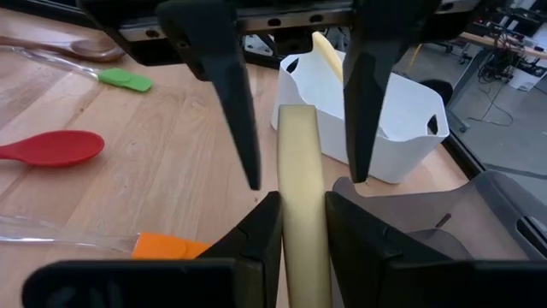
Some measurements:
<question>Could you check which is nearer to the camera, the surface at 424,108 or the cream-handled knife at 301,193?</question>
<answer>cream-handled knife at 301,193</answer>
<question>Straight-line distance, the surface at 255,244 to the cream-handled knife at 301,193? In meters, please.</question>
<answer>0.04</answer>
<question>Looking at this photo, what's the depth of the surface at 400,86? In meters, please.</question>
<answer>0.38</answer>
<question>dist the surface at 439,63 to the surface at 400,86? In meters, please.</question>
<answer>3.84</answer>
<question>How far back from the lens is the surface at 67,294? In meters, please.</question>
<answer>0.04</answer>
